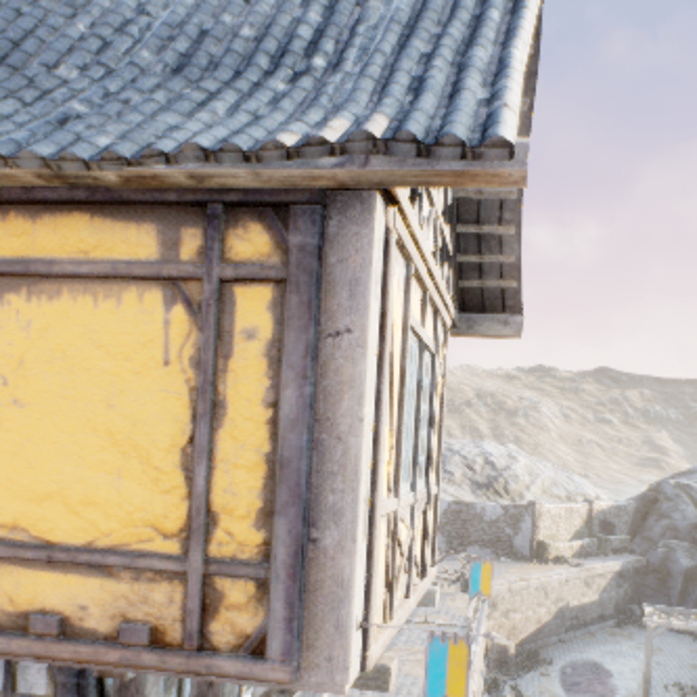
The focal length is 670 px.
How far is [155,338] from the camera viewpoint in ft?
14.5

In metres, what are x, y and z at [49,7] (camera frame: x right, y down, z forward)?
(-2.45, -2.77, 6.57)

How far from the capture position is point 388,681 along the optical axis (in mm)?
4328

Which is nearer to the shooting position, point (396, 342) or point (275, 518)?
point (275, 518)

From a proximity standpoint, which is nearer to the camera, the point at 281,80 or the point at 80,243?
the point at 80,243

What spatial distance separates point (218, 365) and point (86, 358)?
877 millimetres

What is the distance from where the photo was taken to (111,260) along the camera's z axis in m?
4.57

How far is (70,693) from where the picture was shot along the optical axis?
15.7ft

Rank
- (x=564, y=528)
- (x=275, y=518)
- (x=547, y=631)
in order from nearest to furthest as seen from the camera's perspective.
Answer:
(x=275, y=518)
(x=547, y=631)
(x=564, y=528)

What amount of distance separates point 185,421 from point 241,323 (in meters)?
0.70

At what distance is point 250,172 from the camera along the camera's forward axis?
402 centimetres

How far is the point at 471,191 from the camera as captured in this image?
751 centimetres

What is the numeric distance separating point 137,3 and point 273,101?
2.34m

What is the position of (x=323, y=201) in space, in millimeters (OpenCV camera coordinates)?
(-121, -839, 4269)

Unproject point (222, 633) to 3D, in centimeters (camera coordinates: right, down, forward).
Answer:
(-76, 176, 400)

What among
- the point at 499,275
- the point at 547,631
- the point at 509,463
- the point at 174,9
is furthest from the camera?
the point at 509,463

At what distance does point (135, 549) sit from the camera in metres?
4.23

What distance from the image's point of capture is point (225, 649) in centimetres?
398

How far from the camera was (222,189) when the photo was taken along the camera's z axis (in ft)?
14.4

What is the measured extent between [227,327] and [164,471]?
977 millimetres

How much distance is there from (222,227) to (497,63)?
2.15m

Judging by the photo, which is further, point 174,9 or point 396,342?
point 174,9

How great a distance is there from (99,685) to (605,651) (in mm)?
29085
